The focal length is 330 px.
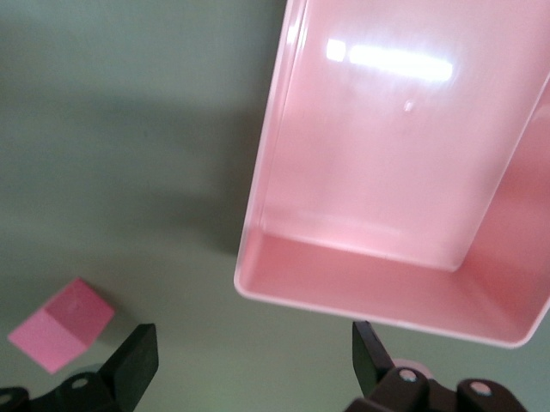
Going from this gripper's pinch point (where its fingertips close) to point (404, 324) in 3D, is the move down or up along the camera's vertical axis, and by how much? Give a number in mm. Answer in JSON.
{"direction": "down", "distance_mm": 33}

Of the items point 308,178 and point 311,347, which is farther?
point 311,347

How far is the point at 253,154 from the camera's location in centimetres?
31.6

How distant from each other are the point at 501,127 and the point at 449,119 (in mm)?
48

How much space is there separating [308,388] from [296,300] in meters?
0.229

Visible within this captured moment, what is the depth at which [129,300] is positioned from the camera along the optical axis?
38.4 centimetres

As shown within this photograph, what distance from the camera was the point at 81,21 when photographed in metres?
0.281

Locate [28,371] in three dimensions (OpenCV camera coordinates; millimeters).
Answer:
(-324, 214, 431)

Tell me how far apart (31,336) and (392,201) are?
388mm

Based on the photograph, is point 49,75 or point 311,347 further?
point 311,347

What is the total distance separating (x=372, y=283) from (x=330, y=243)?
0.064 meters

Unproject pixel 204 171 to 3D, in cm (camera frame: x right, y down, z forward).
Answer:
(-7.1, -3.5, 32.4)

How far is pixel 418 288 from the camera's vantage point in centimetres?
30.8

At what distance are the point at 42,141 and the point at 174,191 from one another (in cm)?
13.4

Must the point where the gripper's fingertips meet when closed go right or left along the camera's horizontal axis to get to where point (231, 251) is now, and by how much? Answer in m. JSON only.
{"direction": "left", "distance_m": 0.038}

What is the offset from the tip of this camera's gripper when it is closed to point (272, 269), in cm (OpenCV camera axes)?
(0.7, -0.5, 12.5)

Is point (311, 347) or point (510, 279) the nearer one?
point (510, 279)

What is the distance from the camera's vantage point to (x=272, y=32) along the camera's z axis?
278mm

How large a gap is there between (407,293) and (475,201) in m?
0.116

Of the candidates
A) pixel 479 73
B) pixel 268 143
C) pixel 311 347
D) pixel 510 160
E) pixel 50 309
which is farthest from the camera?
pixel 311 347

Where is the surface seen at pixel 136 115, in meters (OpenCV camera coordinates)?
(-0.131, -0.086, 0.308)

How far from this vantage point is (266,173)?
1.035 feet

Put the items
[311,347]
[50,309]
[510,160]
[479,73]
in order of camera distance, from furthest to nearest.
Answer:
[311,347]
[50,309]
[510,160]
[479,73]

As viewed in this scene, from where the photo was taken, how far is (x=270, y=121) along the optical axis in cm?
21.0

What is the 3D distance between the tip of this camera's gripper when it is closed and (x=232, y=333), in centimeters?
25.2

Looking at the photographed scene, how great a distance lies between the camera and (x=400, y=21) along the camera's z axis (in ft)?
0.892

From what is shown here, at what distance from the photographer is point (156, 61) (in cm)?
29.0
